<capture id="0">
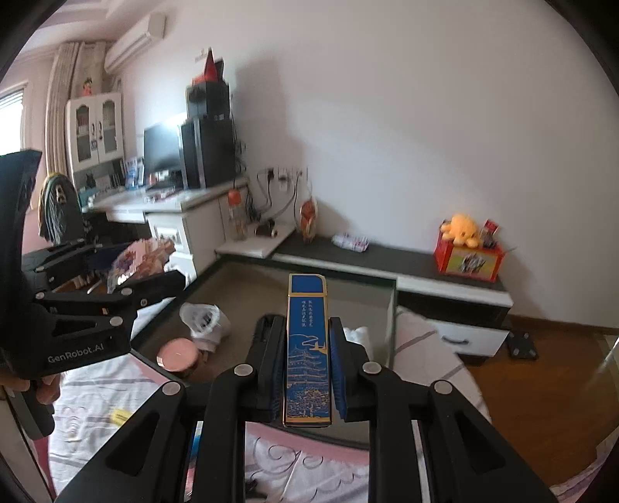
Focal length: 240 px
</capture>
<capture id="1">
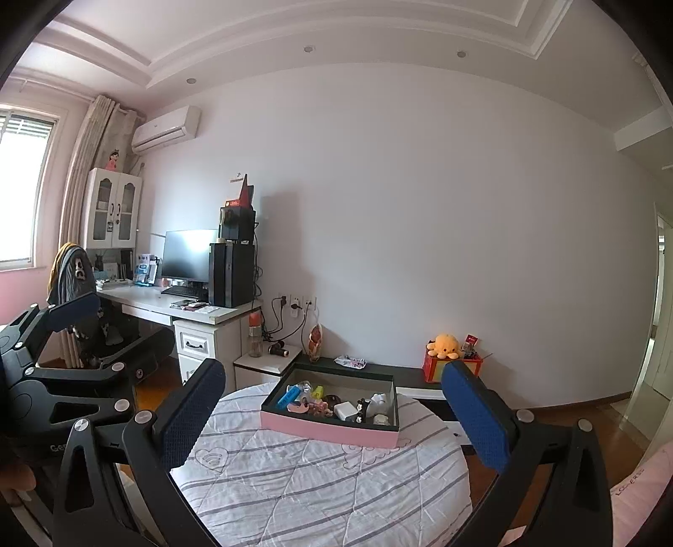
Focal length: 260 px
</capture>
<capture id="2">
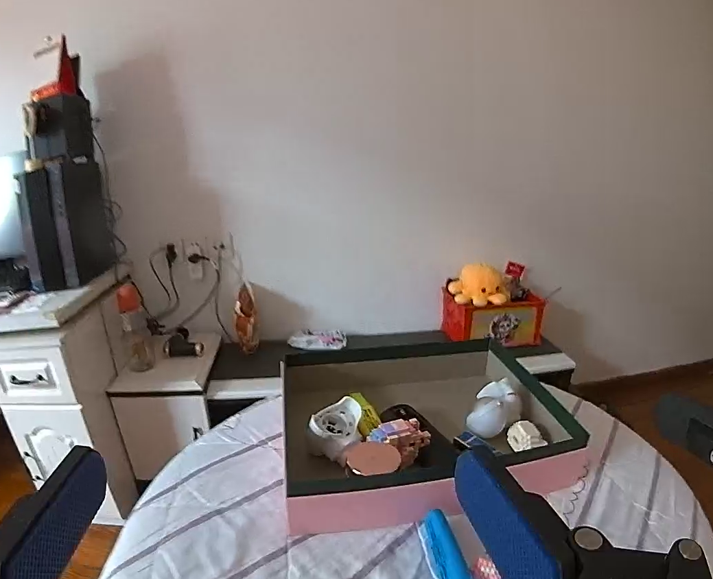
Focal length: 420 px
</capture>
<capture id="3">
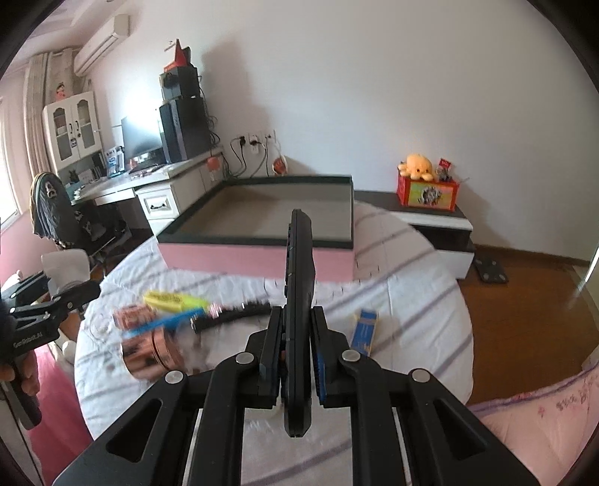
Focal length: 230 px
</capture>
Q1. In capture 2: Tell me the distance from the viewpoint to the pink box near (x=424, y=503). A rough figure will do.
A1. About 309 mm

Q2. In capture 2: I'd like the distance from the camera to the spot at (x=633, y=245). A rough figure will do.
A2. About 1610 mm

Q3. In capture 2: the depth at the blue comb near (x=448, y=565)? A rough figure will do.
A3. About 249 mm

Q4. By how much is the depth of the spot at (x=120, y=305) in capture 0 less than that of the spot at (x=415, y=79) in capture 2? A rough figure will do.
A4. 1213 mm

